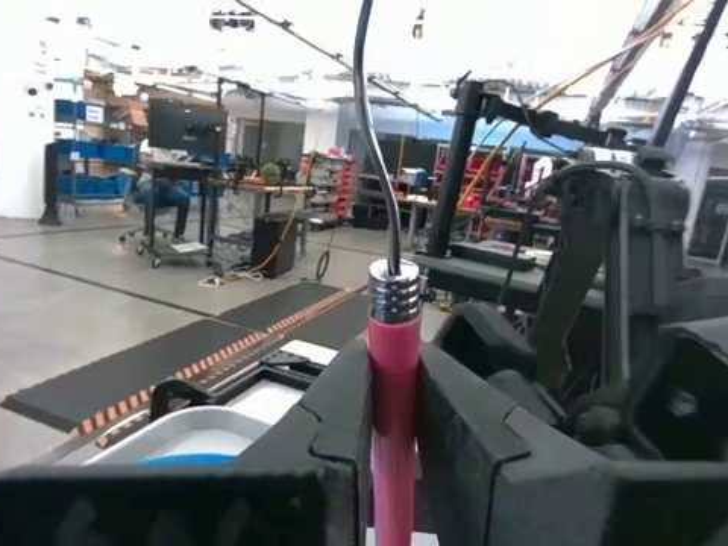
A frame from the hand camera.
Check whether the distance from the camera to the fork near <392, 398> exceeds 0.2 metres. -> No.
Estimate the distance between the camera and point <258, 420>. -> The z-distance from the camera to point <258, 420> is 0.58 metres.
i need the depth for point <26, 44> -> The photo places point <26, 44> at a depth of 4.89 metres.
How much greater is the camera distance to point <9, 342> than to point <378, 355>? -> Subtracting the depth of point <378, 355> from that of point <9, 342> gives 2.44 metres.
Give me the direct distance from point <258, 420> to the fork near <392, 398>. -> In the real scene, point <258, 420> and the fork near <392, 398> are separated by 0.53 metres, point to point.
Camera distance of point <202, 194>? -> The z-distance from the camera to point <202, 194> is 4.27 metres.
